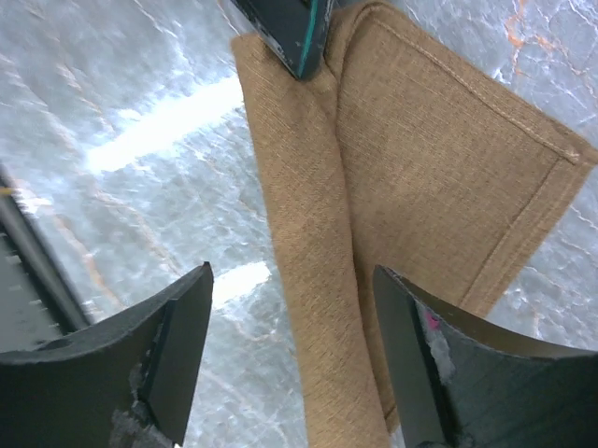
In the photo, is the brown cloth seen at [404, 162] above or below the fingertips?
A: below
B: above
B
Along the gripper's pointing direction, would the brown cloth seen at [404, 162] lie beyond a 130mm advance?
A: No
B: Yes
A
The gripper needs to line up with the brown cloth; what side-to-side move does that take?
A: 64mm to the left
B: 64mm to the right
B
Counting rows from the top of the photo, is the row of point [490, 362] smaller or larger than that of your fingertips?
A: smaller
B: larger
B
